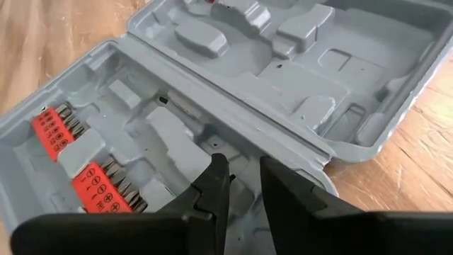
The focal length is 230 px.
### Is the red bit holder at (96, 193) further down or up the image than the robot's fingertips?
down

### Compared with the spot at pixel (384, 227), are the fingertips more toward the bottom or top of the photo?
top

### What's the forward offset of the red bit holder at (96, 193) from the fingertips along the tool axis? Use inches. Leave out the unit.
0.3

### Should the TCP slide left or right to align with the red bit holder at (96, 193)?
left

